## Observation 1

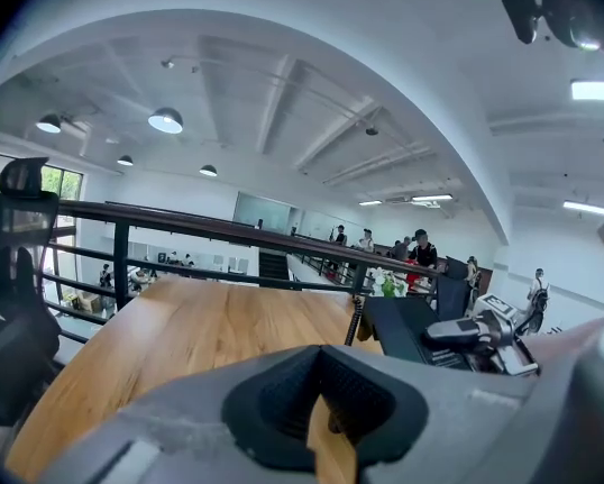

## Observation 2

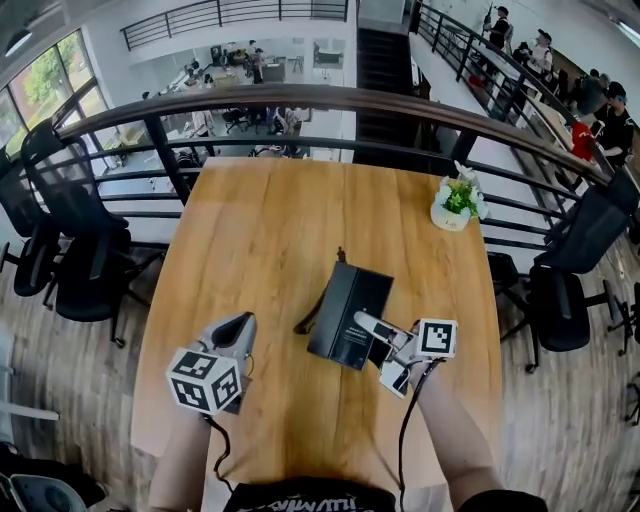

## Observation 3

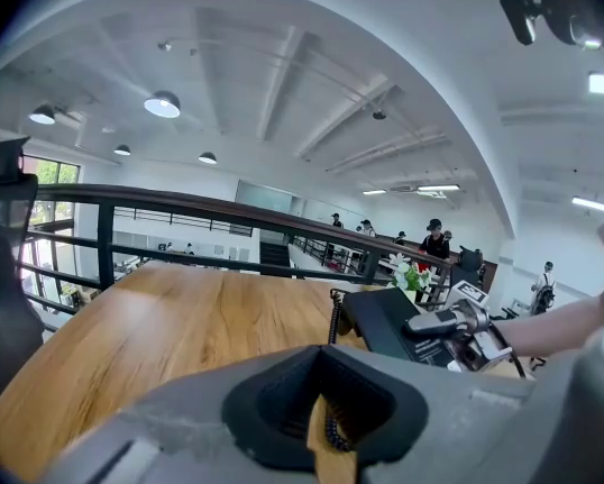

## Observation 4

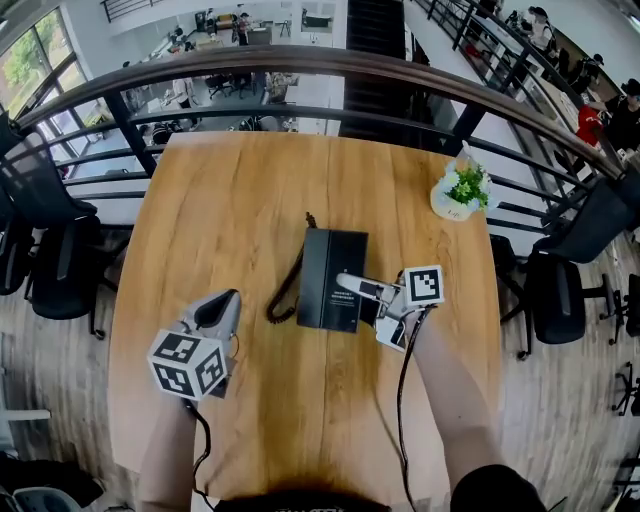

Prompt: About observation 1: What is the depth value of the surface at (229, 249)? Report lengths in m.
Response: 4.55 m

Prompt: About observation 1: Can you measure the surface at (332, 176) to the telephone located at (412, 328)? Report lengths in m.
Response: 5.54 m

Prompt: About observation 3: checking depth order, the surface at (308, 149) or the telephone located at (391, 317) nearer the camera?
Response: the telephone located at (391, 317)

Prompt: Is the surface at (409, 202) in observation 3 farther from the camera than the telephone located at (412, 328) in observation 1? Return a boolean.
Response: true

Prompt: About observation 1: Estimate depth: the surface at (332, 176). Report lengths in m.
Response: 5.22 m

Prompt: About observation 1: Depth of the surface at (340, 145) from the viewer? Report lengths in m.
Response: 3.76 m

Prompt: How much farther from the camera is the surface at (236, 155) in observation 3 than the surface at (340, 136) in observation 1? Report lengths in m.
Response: 1.23 m

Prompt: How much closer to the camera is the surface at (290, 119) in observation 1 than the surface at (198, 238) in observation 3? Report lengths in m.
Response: 0.84 m

